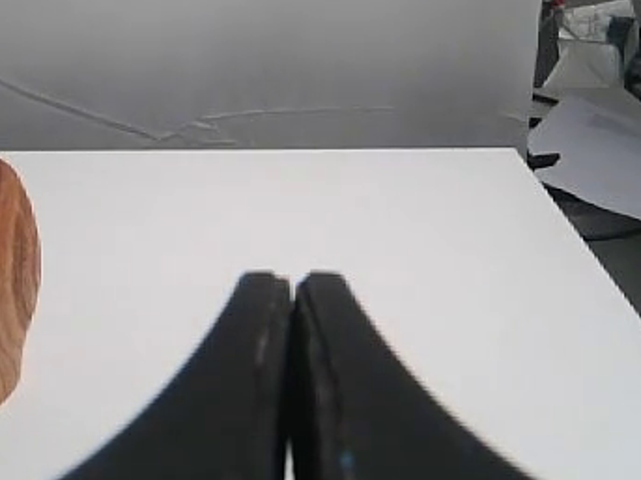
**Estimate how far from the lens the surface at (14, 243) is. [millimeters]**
Around 421 mm.

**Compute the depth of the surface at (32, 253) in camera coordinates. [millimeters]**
Around 441 mm.

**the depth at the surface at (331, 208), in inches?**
Around 25.2 in.

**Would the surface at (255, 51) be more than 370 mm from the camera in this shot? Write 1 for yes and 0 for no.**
1

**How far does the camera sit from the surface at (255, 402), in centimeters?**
Around 8.5 cm.

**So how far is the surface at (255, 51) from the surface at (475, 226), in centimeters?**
Around 27.6 cm.

